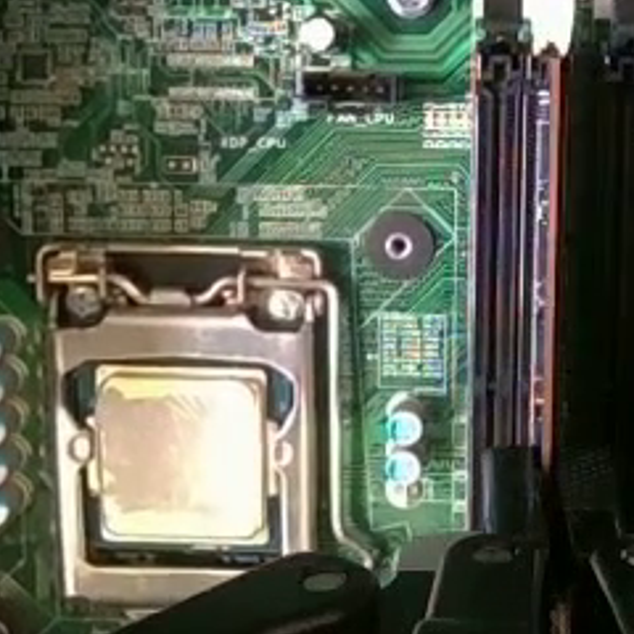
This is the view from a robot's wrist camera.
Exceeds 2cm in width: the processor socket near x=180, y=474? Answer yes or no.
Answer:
yes
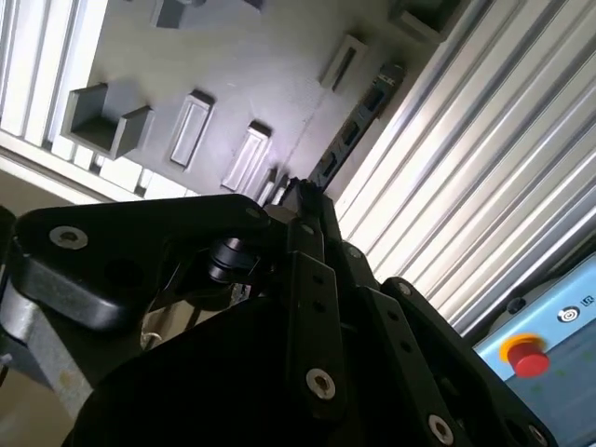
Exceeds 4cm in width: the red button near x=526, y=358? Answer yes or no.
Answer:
no
